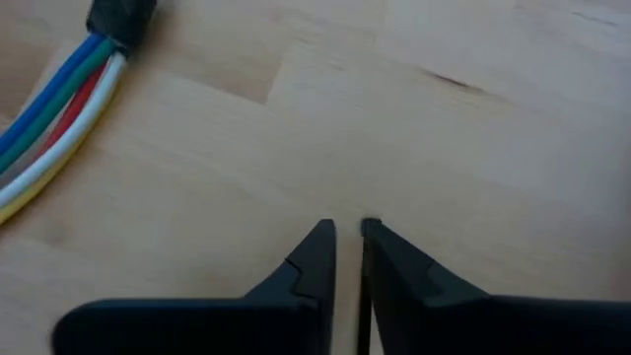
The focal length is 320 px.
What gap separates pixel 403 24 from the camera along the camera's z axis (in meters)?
0.154

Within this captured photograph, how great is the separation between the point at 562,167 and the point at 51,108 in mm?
218

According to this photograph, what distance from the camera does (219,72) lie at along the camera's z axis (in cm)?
14.7

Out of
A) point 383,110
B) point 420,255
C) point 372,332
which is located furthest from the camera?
point 383,110

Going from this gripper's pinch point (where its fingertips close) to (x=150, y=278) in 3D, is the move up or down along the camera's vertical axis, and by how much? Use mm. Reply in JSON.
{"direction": "down", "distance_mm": 22}

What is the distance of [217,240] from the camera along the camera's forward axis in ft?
0.429

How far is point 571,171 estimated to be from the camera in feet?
0.458

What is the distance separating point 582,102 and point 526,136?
0.033 meters

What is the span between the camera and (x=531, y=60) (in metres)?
0.151

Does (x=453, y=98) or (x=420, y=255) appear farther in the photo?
(x=453, y=98)

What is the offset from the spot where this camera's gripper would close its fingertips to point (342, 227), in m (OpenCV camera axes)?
(0.000, 0.002, 0.023)

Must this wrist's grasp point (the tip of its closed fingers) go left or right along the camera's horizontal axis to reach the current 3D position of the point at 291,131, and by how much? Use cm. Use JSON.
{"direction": "left", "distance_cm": 2.2}

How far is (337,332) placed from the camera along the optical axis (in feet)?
0.404

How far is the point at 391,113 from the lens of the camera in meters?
0.144

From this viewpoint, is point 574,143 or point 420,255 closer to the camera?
point 420,255

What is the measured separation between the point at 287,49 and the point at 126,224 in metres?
0.104

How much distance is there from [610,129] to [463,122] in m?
0.068

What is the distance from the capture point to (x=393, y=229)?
5.24 inches

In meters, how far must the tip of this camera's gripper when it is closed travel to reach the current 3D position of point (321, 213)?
0.027

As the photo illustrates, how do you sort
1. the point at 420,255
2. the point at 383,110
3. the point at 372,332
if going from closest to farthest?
the point at 420,255 → the point at 372,332 → the point at 383,110

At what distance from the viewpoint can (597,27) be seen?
15.5cm

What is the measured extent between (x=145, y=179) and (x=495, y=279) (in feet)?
0.499

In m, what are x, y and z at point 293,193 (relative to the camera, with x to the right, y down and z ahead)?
(-0.010, 0.007, 0.136)

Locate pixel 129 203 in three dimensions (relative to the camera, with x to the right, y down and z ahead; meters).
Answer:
(-0.079, 0.011, 0.133)

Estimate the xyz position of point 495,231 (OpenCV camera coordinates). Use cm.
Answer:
(7.5, 2.2, 13.4)

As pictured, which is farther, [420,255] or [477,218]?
[477,218]

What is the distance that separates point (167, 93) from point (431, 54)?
0.124 metres
